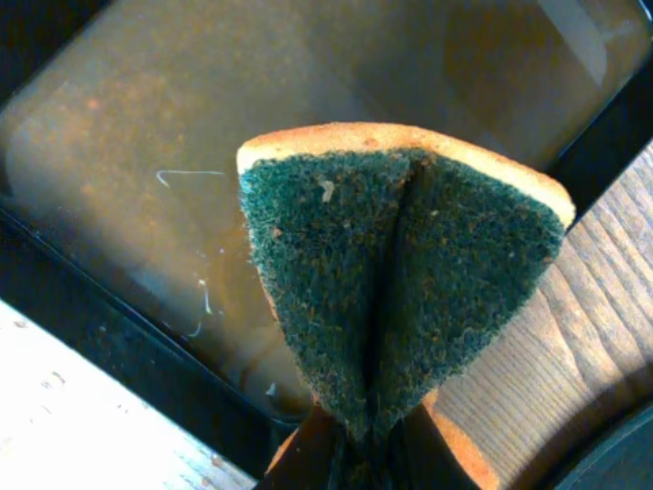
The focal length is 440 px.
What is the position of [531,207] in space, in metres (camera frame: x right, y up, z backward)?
(0.030, 0.006, -0.063)

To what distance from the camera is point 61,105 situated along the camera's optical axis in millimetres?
171

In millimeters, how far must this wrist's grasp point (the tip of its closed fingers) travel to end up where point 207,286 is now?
110

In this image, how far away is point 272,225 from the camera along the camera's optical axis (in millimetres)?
67

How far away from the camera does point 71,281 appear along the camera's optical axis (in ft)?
0.57

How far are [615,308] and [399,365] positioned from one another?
0.682 feet

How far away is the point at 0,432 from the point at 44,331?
0.08 m

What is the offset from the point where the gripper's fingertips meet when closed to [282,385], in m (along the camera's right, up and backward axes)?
(-0.027, -0.029, -0.104)

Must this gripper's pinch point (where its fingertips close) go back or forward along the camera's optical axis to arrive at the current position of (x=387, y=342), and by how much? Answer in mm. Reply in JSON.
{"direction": "back", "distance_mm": 22}

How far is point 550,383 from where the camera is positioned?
0.731 ft

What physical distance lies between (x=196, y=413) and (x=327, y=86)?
0.14 m

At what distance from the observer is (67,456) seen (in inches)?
7.69

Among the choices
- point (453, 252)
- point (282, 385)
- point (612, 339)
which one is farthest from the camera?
point (612, 339)

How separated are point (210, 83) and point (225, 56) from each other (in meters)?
0.01

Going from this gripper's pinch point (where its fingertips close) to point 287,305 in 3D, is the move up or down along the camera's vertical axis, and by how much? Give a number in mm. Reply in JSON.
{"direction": "up", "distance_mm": 24}

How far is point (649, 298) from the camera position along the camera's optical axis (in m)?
0.22

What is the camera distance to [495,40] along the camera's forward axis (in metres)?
0.19

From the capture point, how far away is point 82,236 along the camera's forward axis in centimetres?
17.8

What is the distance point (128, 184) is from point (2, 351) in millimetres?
84

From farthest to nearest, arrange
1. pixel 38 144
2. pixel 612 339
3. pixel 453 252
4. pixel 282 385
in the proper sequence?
pixel 612 339, pixel 282 385, pixel 38 144, pixel 453 252

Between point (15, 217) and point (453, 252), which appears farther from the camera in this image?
point (15, 217)

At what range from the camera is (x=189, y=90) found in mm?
176

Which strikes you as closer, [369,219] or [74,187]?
[369,219]

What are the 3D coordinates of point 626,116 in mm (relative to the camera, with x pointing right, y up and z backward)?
(131, 56, -181)

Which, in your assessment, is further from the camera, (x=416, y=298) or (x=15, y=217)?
(x=15, y=217)

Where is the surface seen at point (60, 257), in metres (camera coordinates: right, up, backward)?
(-0.101, -0.005, -0.177)

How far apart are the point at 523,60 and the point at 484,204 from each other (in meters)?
0.16
